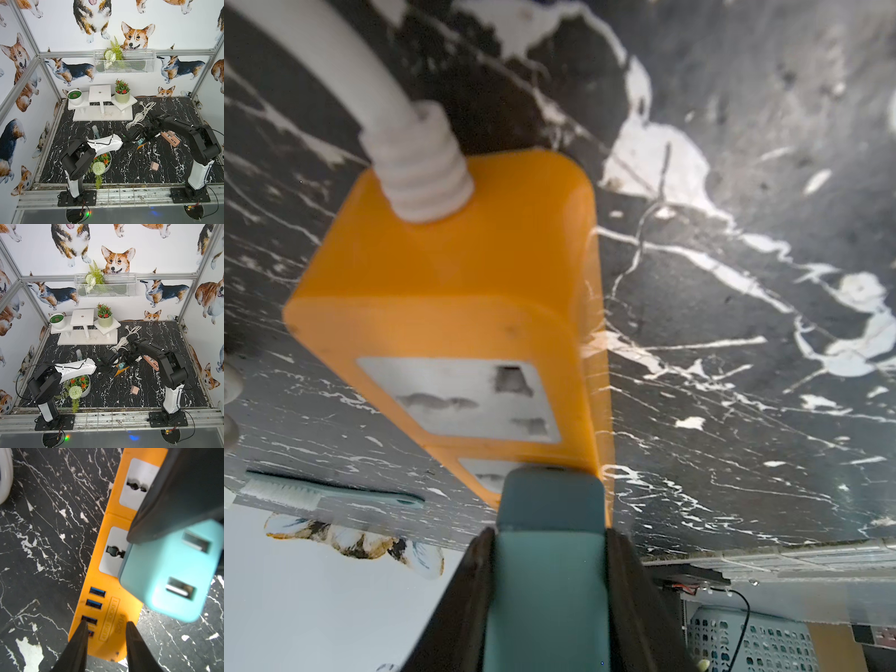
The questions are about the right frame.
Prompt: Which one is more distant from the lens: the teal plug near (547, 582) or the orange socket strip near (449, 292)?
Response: The farther one is the teal plug.

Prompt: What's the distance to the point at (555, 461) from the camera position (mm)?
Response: I'd say 93 mm.

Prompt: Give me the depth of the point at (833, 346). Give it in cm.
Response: 9.5 cm from the camera.

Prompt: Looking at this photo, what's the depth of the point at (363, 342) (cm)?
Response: About 6.2 cm.

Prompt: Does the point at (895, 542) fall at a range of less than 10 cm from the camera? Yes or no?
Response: No

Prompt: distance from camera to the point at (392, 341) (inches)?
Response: Roughly 2.4 in.

